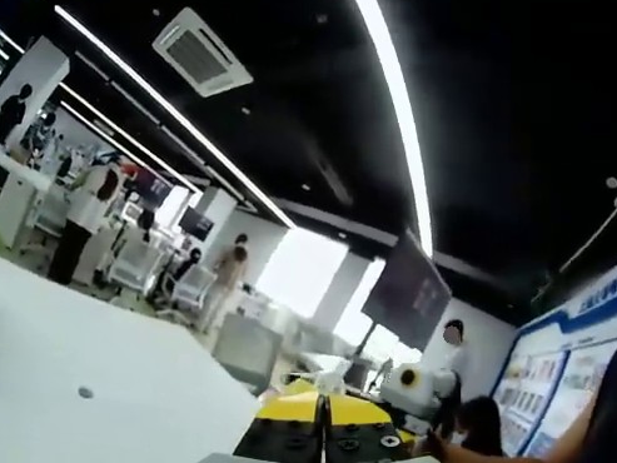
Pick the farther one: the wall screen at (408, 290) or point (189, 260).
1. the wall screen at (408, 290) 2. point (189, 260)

2

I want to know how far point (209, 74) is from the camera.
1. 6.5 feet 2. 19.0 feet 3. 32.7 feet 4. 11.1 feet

1

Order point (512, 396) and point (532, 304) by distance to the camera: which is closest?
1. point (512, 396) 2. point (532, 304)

1

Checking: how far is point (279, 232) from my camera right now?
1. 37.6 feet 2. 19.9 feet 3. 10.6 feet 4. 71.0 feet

2

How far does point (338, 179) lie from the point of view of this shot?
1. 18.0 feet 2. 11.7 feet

2

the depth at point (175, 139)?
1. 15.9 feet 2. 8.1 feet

1

